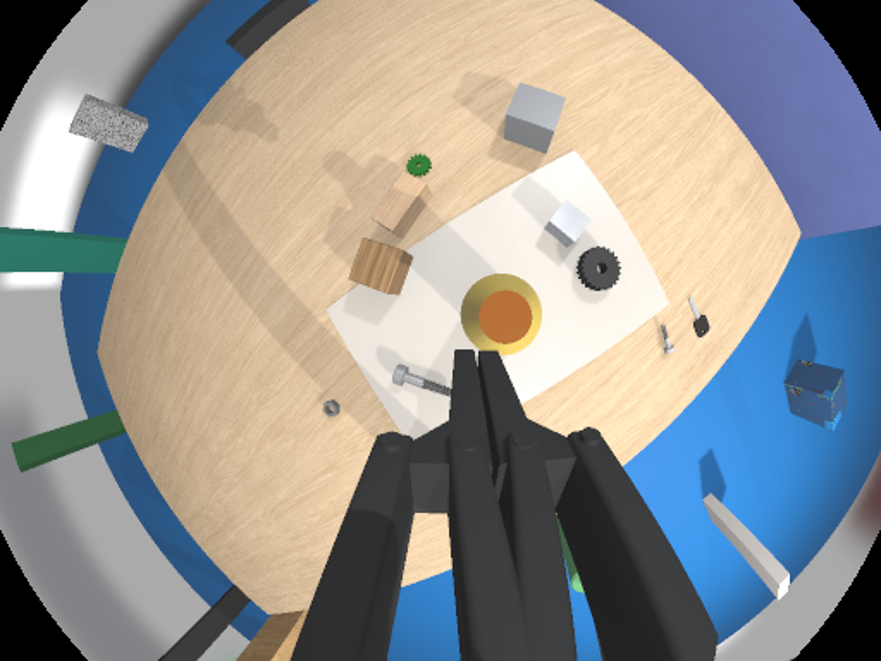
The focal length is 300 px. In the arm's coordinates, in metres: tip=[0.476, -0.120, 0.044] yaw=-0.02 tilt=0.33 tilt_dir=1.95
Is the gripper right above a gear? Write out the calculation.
Gear: pixel (604, 265)
Spot straight below the gripper: (481, 340)
Offset right in the picture ≈ 0.130 m
Offset up in the picture ≈ 0.069 m
Picture right, in the arm's axes = (cos(yaw), sin(yaw)) = (cos(-0.02), sin(-0.02)) = (1.000, -0.020)
Picture up, in the arm's axes = (-sin(yaw), cos(yaw)) = (0.020, 1.000)
Move = offset right × picture right + offset up × picture up = 0.130 × (1.000, -0.020) + 0.069 × (0.020, 1.000) = (0.131, 0.066) m
Goal = tip + move = (0.476, -0.120) + (0.131, 0.066) = (0.607, -0.054) m
Distance to move = √(0.131² + 0.066²) = 0.147 m
Lined up (within 0.02 m)? 0.147 ≥ 0.02, so no
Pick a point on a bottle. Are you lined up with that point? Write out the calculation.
Bottle: pixel (501, 314)
Spot straight below the gripper: (481, 340)
Offset right in the picture ≈ 0.012 m
Offset up in the picture ≈ 0.019 m
Picture right, in the arm's axes = (cos(yaw), sin(yaw)) = (cos(-0.02), sin(-0.02)) = (1.000, -0.020)
Picture up, in the arm's axes = (-sin(yaw), cos(yaw)) = (0.020, 1.000)
Move = offset right × picture right + offset up × picture up = 0.012 × (1.000, -0.020) + 0.019 × (0.020, 1.000) = (0.012, 0.019) m
Goal = tip + move = (0.476, -0.120) + (0.012, 0.019) = (0.488, -0.101) m
Distance to move = √(0.012² + 0.019²) = 0.022 m
Lined up (within 0.02 m)? 0.022 ≥ 0.02, so no
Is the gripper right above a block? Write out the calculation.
Block: pixel (566, 224)
Spot straight below the gripper: (481, 340)
Offset right in the picture ≈ 0.084 m
Offset up in the picture ≈ 0.106 m
Picture right, in the arm's axes = (cos(yaw), sin(yaw)) = (cos(-0.02), sin(-0.02)) = (1.000, -0.020)
Picture up, in the arm's axes = (-sin(yaw), cos(yaw)) = (0.020, 1.000)
Move = offset right × picture right + offset up × picture up = 0.084 × (1.000, -0.020) + 0.106 × (0.020, 1.000) = (0.086, 0.104) m
Goal = tip + move = (0.476, -0.120) + (0.086, 0.104) = (0.562, -0.016) m
Distance to move = √(0.086² + 0.104²) = 0.135 m
Lined up (within 0.02 m)? 0.135 ≥ 0.02, so no
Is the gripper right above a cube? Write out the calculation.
Cube: pixel (381, 267)
Spot straight below the gripper: (481, 340)
Offset right in the picture ≈ -0.098 m
Offset up in the picture ≈ 0.060 m
Picture right, in the arm's axes = (cos(yaw), sin(yaw)) = (cos(-0.02), sin(-0.02)) = (1.000, -0.020)
Picture up, in the arm's axes = (-sin(yaw), cos(yaw)) = (0.020, 1.000)
Move = offset right × picture right + offset up × picture up = -0.098 × (1.000, -0.020) + 0.060 × (0.020, 1.000) = (-0.097, 0.062) m
Goal = tip + move = (0.476, -0.120) + (-0.097, 0.062) = (0.379, -0.058) m
Distance to move = √((-0.097)² + 0.062²) = 0.115 m
Lined up (within 0.02 m)? 0.115 ≥ 0.02, so no
